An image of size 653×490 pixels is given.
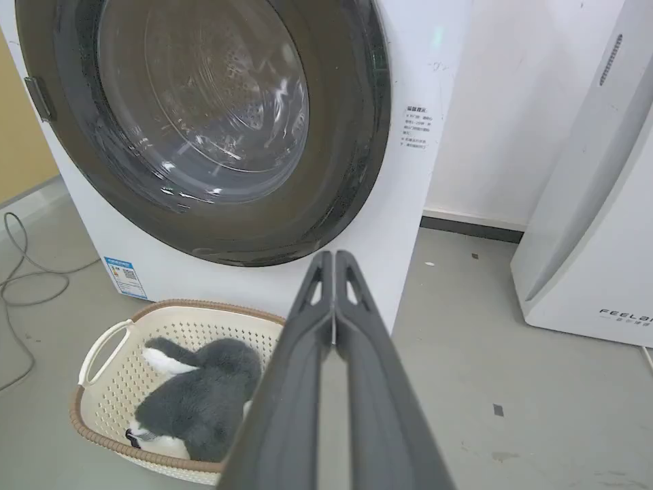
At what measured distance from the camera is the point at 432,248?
97.2 centimetres

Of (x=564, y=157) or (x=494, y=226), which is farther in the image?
(x=494, y=226)

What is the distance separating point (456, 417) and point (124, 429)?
54.5 centimetres

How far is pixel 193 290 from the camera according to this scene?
66.9cm

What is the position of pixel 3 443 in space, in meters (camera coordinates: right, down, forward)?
(-0.534, 0.328, 0.528)

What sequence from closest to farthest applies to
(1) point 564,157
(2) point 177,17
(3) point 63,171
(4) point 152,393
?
(2) point 177,17 < (4) point 152,393 < (3) point 63,171 < (1) point 564,157

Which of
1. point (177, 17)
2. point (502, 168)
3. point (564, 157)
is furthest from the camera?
point (502, 168)

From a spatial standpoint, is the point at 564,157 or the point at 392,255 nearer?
the point at 392,255

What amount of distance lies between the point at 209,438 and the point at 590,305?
28.66 inches

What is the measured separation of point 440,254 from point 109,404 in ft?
2.68

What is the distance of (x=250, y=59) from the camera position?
1.382ft

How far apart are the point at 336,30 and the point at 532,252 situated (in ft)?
2.20

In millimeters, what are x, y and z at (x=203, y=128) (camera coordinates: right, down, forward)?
(-186, -176, 506)

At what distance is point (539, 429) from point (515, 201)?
577mm

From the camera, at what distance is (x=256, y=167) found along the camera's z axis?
510mm

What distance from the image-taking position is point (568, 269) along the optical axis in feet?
2.04

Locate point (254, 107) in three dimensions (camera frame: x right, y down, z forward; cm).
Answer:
(-10.0, -19.1, 46.4)

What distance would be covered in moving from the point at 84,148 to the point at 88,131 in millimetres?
29

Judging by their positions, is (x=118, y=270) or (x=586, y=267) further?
(x=118, y=270)

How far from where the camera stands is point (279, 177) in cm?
47.8

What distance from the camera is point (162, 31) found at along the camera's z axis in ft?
1.40

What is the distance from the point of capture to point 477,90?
2.577ft

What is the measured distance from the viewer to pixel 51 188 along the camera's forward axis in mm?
1109
